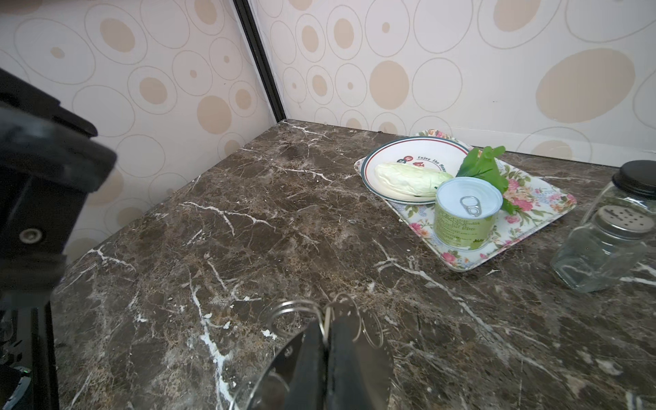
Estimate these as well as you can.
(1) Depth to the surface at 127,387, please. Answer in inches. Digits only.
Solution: 11.4
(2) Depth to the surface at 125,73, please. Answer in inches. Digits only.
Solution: 21.1
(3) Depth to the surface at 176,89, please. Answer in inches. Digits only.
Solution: 24.3
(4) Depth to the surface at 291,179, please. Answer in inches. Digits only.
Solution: 21.2
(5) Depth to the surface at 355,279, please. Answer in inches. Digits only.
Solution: 12.7
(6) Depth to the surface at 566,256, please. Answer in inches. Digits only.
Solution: 9.9
